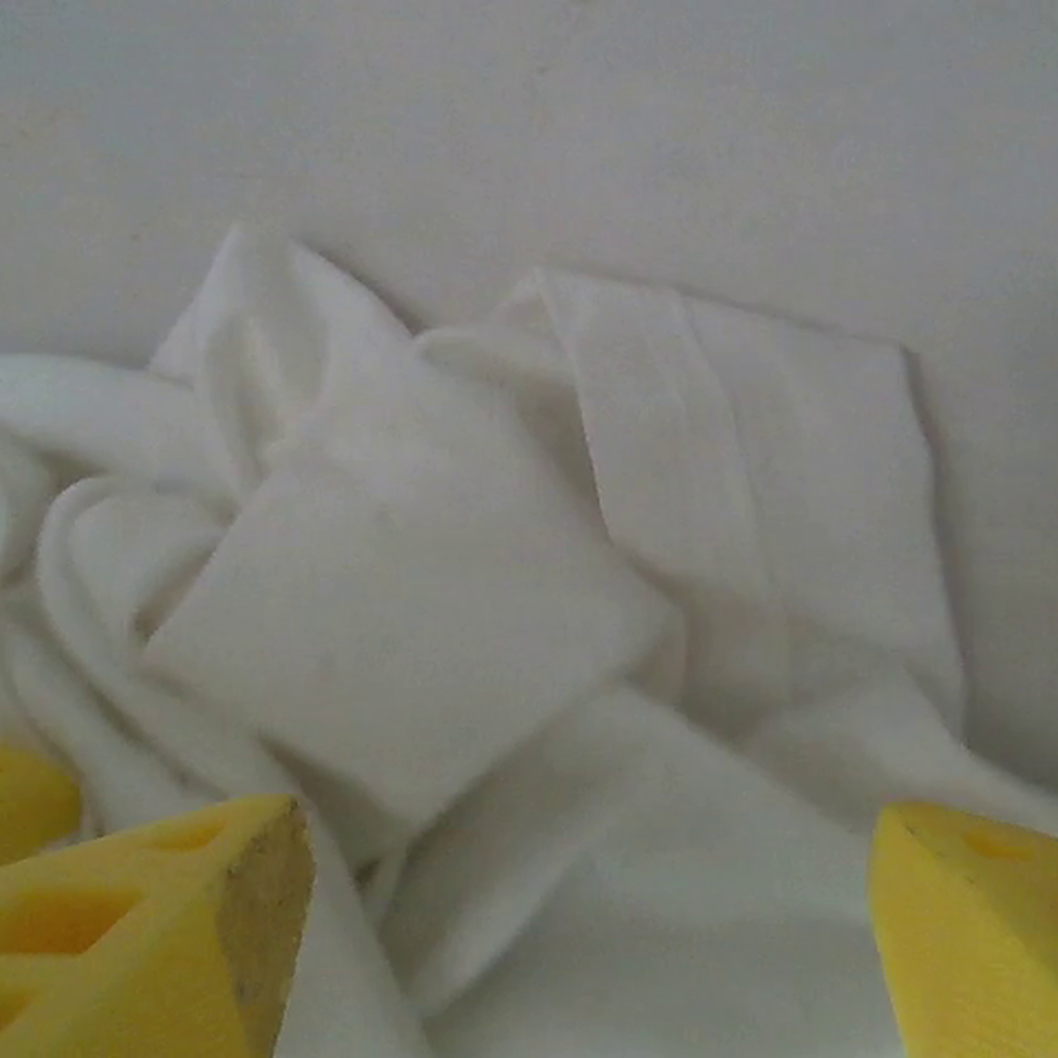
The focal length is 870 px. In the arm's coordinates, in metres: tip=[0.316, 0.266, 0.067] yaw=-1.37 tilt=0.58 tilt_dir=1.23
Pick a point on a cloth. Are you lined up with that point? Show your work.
Cloth: pixel (598, 772)
Spot straight below the gripper: (751, 687)
Offset right in the image ~ -0.019 m
Offset up in the image ~ -0.013 m
Image right, in the arm's axes = (cos(yaw), sin(yaw)) = (cos(-1.37), sin(-1.37)) = (0.199, -0.980)
Image up, in the arm's axes = (-sin(yaw), cos(yaw)) = (0.980, 0.199)
Move = offset right * image right + offset up * image up = -0.019 * (0.199, -0.980) + (-0.013) * (0.980, 0.199) = (-0.017, 0.016) m
Goal = tip + move = (0.316, 0.266) + (-0.017, 0.016) = (0.299, 0.282) m
Distance to move = sqrt((-0.017)**2 + 0.016**2) = 0.023 m
Lined up (within 0.02 m)? 0.023 >= 0.02, so no
